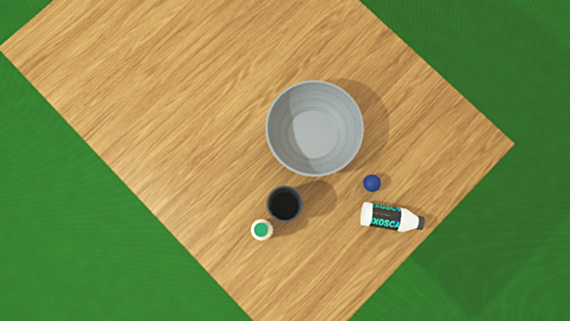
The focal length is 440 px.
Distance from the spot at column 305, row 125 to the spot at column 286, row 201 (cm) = 18.1
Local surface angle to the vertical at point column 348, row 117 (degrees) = 36
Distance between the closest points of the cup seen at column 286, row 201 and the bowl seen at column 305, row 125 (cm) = 3.3
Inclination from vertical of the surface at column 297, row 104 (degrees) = 45
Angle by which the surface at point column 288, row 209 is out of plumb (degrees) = 90
